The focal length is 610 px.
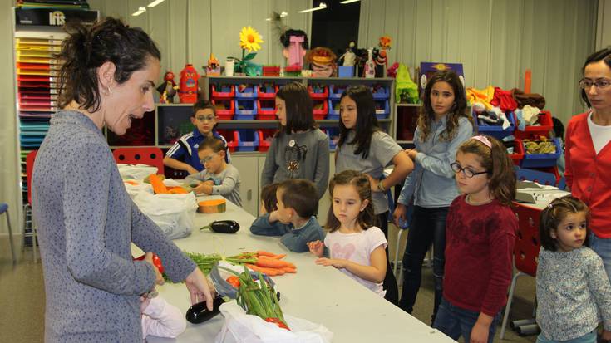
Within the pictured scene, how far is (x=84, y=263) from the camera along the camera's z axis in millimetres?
1061

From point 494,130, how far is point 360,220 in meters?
4.51

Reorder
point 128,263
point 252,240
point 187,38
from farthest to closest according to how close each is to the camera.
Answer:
point 187,38
point 252,240
point 128,263

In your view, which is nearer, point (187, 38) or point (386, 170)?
point (386, 170)

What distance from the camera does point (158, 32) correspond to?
6254mm

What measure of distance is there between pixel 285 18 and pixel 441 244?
14.5 feet

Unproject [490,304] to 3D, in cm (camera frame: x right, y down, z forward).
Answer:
(61, 44, 203)

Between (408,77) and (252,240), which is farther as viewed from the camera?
(408,77)

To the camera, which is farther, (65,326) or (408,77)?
(408,77)

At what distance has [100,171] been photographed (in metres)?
1.09

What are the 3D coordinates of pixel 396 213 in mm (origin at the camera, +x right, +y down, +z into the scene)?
(480, 222, 3201)

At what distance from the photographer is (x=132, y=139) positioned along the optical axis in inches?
231

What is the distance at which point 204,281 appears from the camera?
1.51m

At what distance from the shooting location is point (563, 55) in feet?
25.5

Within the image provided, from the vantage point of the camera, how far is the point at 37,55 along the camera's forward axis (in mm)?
5258

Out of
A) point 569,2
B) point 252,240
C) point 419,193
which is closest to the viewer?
point 252,240

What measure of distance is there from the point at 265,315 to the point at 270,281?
0.99 feet

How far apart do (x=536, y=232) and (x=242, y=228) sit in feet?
5.11

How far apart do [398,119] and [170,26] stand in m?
2.62

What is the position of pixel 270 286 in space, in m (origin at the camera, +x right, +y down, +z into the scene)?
(-0.10, 0.32, 1.70)

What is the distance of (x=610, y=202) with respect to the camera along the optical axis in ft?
7.57

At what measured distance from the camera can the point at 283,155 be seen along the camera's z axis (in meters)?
3.49

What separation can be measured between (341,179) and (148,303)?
1108 mm
